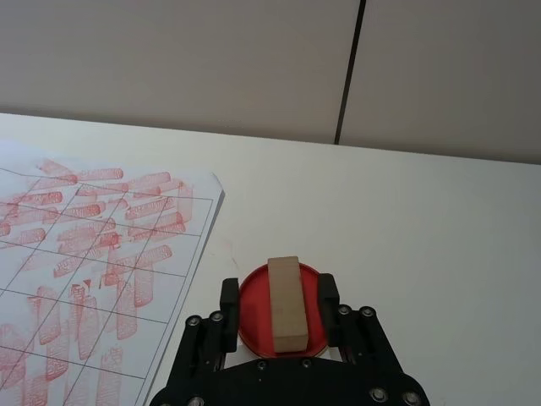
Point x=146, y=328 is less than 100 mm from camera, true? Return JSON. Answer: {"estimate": false}
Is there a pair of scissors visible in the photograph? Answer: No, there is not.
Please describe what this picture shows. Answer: A black robotic gripper is positioned around a wooden block resting on a round red object on a white surface, beside a stack of paper bearing a printed grid and many red stamp marks.
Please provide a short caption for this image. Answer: Gripper at a wooden block beside stamped paper
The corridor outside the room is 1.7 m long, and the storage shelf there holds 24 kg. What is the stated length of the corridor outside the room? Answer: The corridor is stated to be 1.7 m long.
